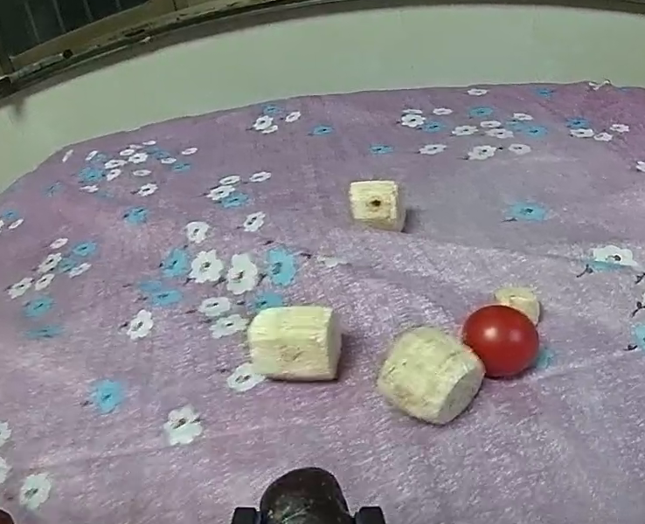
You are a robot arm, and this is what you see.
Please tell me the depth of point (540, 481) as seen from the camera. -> 15.7 centimetres or so.
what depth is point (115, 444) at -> The depth is 20.4 centimetres.
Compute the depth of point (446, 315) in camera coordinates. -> Close to 23.1 centimetres.
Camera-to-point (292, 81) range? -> 120.4 centimetres or so.
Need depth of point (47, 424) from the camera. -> 22.2 centimetres, roughly.
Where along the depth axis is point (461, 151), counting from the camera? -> 39.1 centimetres.
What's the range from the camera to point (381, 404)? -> The depth is 19.8 centimetres.
